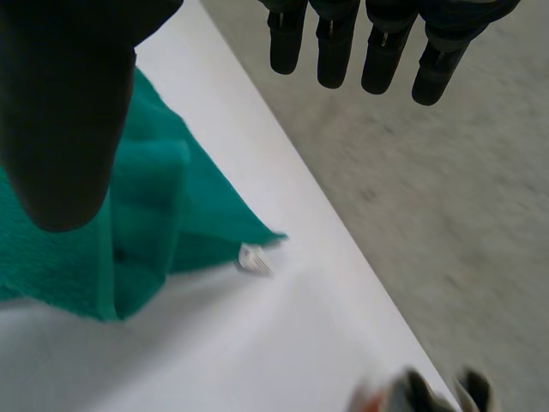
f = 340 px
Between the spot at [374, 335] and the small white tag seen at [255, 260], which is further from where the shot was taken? the spot at [374, 335]
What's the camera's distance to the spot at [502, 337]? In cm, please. 54.5 cm
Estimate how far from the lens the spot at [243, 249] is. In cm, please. 36.8 cm
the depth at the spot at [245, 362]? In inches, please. 11.2 in
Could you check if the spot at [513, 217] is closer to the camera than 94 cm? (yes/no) yes
